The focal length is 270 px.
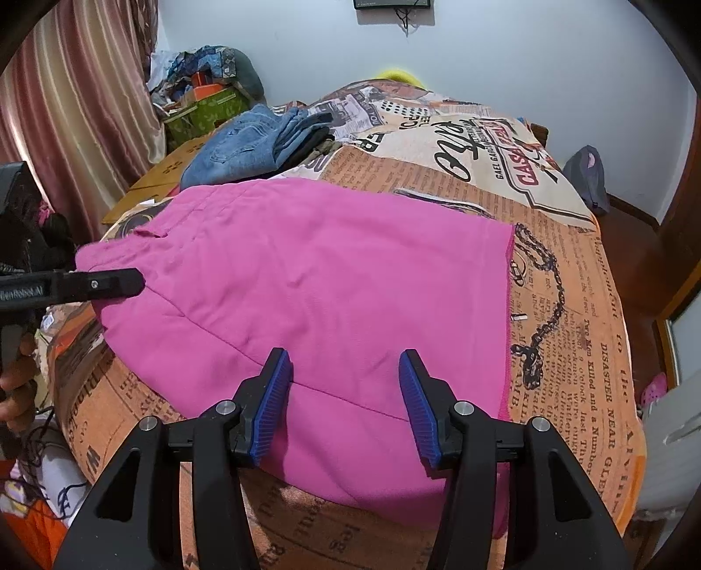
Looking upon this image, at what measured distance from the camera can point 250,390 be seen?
8.3 cm

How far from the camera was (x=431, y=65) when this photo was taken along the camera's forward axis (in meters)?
1.03

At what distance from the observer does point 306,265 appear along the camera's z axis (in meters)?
0.16

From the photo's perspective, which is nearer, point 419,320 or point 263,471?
point 263,471

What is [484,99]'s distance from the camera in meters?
1.07

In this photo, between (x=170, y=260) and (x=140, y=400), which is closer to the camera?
(x=140, y=400)

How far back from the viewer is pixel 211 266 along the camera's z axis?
154 mm

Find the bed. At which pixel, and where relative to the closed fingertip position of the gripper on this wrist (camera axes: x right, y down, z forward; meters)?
[569, 307], offset (0.224, -0.020, 0.070)

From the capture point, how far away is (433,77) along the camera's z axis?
1.08m

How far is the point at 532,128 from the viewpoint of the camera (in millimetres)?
653

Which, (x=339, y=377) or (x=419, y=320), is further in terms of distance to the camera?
(x=419, y=320)

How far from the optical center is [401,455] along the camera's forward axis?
0.09m

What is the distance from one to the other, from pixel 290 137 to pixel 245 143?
0.08m

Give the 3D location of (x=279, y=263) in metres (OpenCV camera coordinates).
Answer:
(-0.038, -0.016, 0.158)

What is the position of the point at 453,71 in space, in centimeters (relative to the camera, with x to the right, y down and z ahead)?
(59.4, -118.1, 100.8)

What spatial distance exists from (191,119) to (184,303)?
5.717 ft

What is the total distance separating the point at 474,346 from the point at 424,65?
159.1cm

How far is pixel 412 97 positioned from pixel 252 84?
1.33 meters
